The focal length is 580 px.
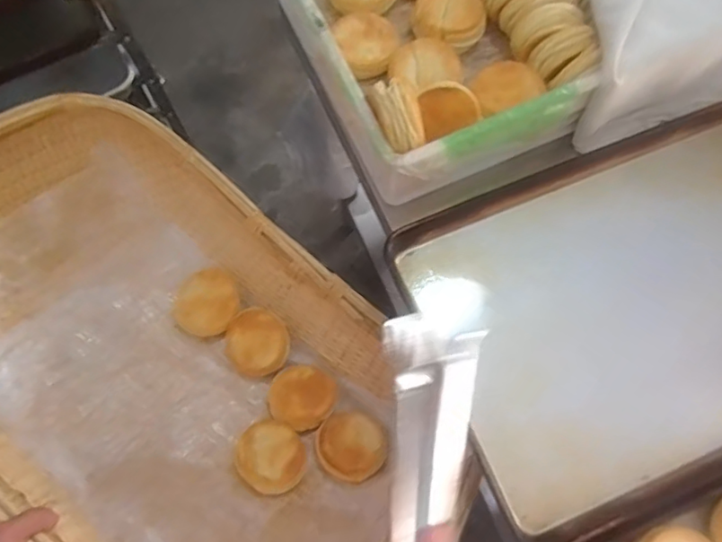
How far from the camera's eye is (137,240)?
925 mm

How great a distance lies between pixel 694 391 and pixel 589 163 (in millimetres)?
316

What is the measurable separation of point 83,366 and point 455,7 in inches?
29.33

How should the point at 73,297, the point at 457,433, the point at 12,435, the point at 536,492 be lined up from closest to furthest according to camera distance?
1. the point at 457,433
2. the point at 536,492
3. the point at 12,435
4. the point at 73,297

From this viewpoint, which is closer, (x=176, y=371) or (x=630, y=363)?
(x=630, y=363)

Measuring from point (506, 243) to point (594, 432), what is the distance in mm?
253

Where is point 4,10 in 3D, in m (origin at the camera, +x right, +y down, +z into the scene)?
(-0.453, -0.332, 0.741)

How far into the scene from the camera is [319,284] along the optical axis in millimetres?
845

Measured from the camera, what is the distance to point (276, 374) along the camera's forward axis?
0.910 metres

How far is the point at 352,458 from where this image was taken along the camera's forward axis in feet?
2.741

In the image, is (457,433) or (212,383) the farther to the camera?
(212,383)

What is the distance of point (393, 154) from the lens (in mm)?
682

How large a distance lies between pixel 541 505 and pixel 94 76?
936 millimetres

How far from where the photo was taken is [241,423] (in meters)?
0.893

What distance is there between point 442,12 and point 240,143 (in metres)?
1.095

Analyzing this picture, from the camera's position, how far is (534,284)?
29.13 inches

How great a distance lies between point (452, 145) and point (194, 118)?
1.387 metres

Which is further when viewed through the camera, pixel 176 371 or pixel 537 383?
pixel 176 371

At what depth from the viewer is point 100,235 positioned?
896 millimetres

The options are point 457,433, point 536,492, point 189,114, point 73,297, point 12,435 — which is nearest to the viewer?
point 457,433

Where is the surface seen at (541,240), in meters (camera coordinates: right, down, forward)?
(0.236, -0.040, 0.758)

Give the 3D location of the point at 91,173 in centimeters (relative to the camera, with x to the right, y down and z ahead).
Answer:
(-40.3, -14.6, 87.0)

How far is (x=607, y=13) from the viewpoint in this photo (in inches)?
29.26
